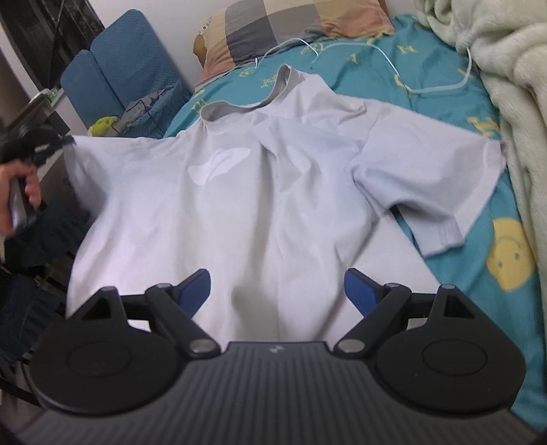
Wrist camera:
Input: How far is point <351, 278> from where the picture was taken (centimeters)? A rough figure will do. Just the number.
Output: 12
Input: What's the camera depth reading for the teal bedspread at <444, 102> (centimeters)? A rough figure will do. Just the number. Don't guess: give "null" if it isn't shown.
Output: 30
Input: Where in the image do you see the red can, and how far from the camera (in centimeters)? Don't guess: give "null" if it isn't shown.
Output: null
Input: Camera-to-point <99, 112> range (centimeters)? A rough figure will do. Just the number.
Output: 111
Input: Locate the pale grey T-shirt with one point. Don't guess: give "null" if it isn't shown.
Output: <259, 191>
